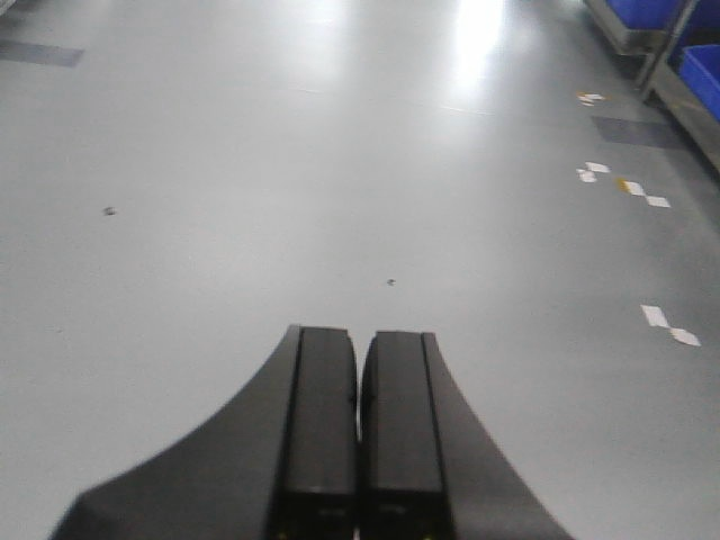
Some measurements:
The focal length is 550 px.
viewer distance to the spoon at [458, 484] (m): can't see any spoon
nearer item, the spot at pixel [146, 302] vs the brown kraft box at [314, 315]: no brown kraft box in this image
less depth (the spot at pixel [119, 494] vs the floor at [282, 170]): spot at pixel [119, 494]
